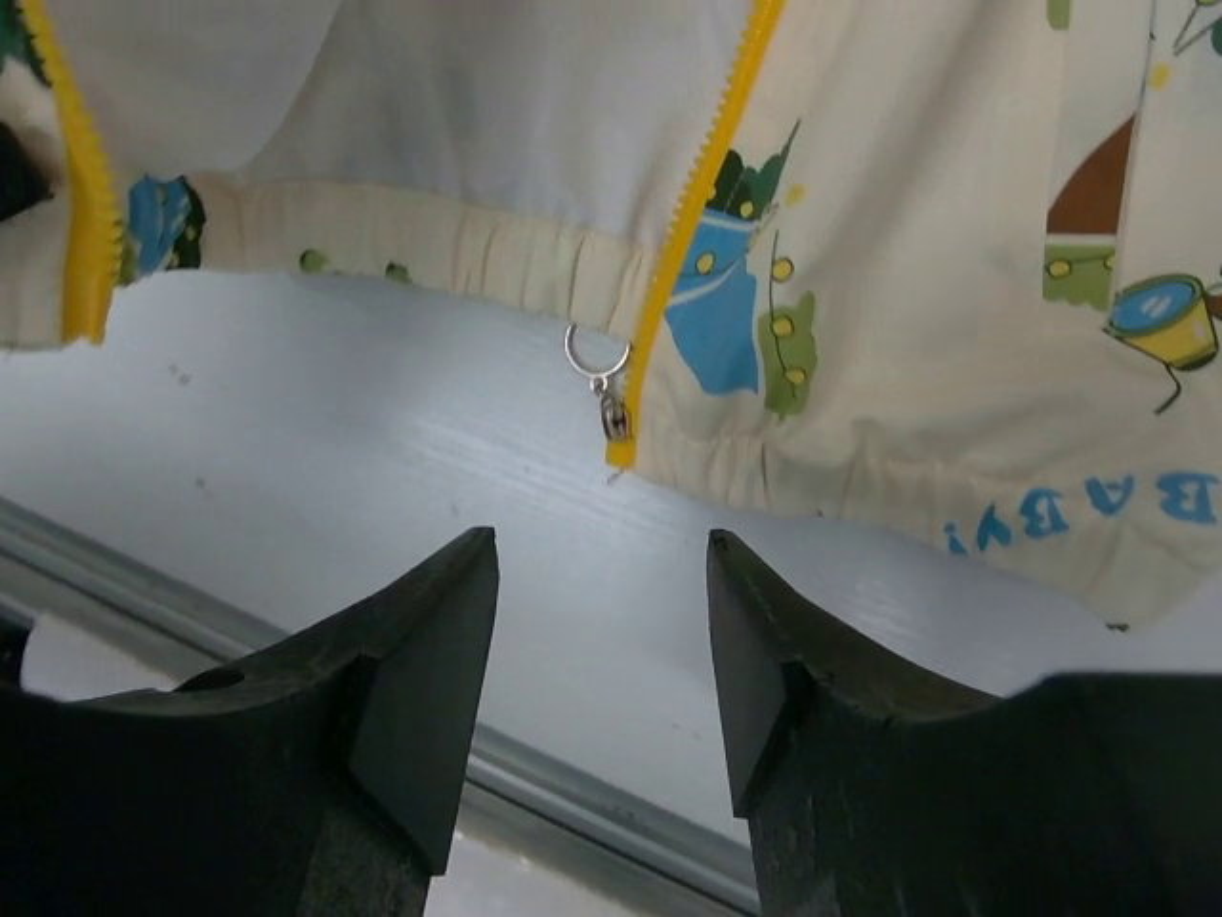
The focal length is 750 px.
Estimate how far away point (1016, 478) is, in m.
0.183
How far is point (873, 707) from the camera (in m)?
0.065
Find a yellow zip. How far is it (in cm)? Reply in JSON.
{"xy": [96, 237], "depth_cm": 12.9}
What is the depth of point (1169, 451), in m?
0.169
